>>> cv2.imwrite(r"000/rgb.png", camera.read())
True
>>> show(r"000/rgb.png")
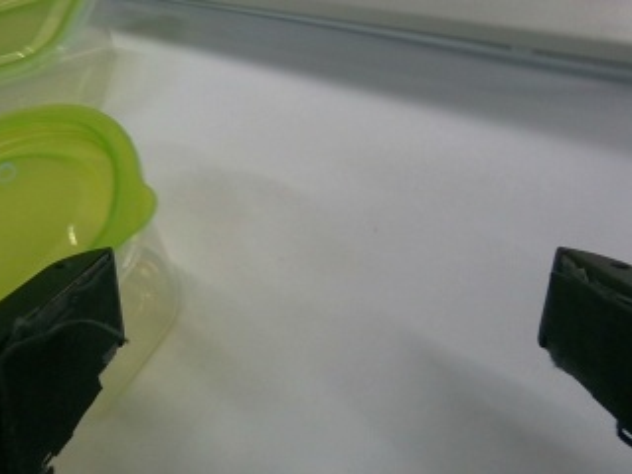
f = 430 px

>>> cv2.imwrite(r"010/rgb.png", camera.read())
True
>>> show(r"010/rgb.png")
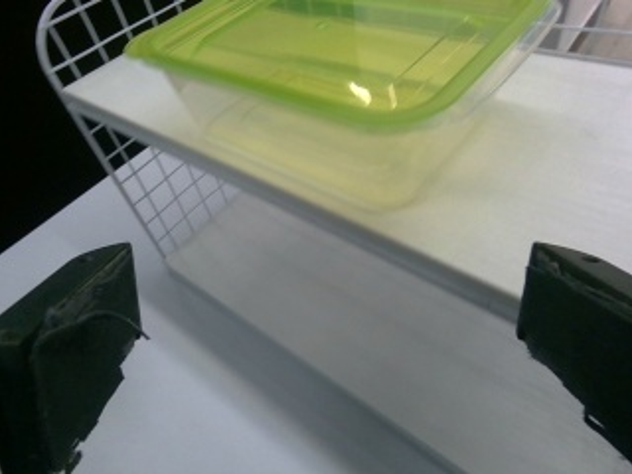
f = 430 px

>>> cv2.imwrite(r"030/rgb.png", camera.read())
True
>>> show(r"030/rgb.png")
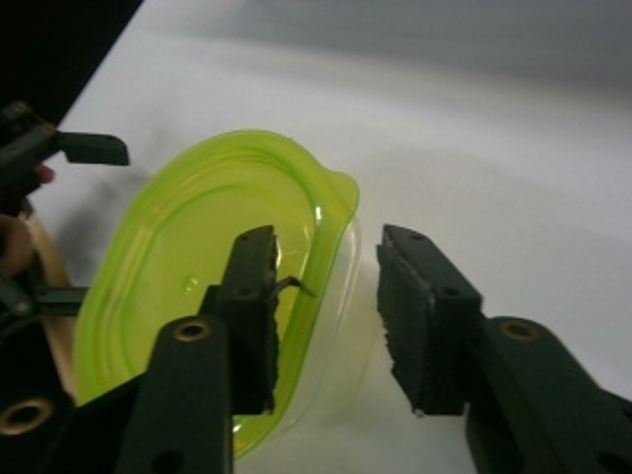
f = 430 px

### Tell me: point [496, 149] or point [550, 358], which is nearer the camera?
Point [550, 358].

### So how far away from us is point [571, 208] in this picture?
13.8cm.

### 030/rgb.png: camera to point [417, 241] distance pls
9.7cm.

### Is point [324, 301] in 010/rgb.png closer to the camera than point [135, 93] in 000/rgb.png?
Nope.

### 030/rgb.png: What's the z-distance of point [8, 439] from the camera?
5.0cm.

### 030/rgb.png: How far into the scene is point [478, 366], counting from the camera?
7.1cm.

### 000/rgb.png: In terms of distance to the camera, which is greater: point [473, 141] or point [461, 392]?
Point [473, 141].

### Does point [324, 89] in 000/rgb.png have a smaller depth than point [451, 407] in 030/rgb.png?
Nope.

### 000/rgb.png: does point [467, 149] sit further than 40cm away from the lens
Nope.

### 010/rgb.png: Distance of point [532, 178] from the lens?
16.9cm.

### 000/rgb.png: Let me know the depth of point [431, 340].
13.6cm.

